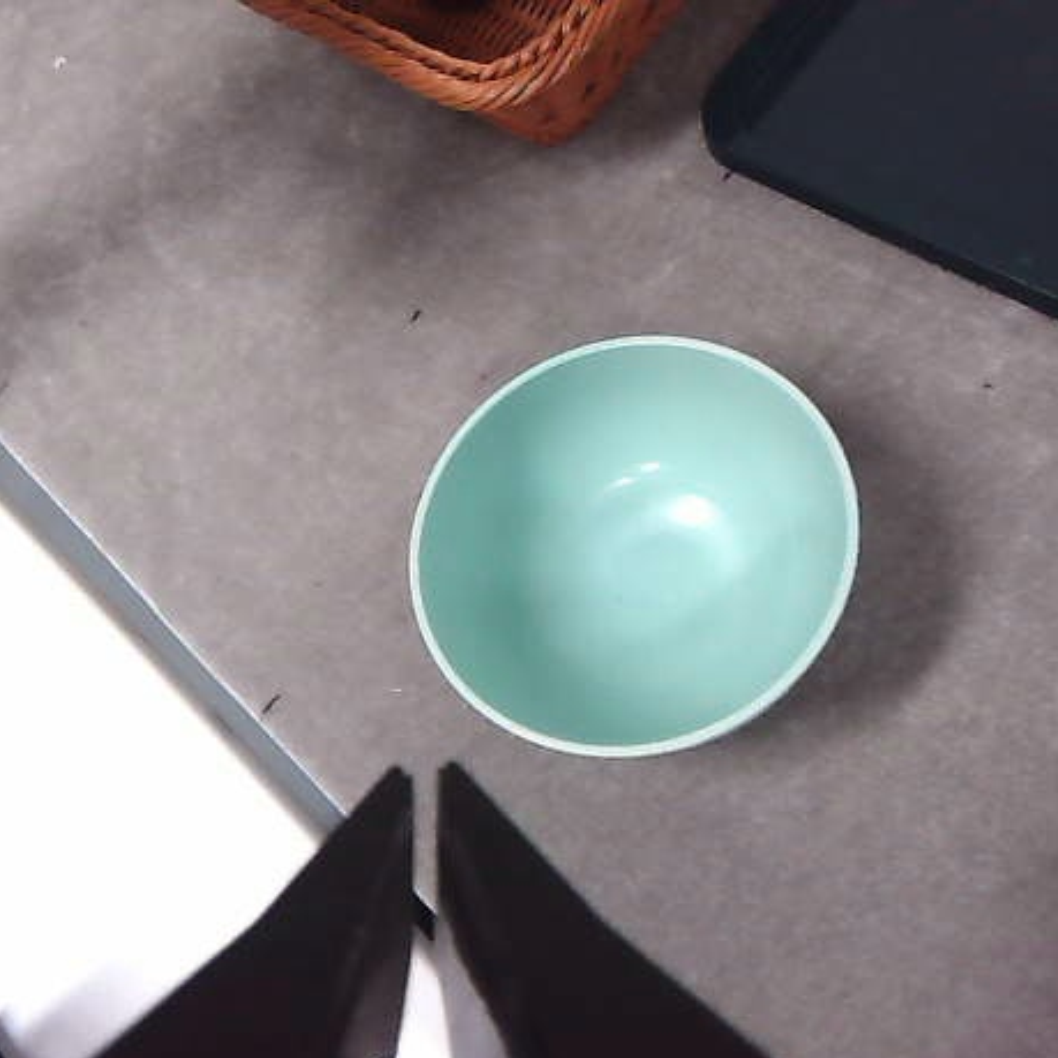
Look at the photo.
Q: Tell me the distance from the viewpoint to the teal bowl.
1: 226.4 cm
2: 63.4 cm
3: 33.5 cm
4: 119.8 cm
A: 3
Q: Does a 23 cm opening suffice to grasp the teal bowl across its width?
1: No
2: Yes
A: 2
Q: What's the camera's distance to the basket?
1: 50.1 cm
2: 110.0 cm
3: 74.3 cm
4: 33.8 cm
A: 4
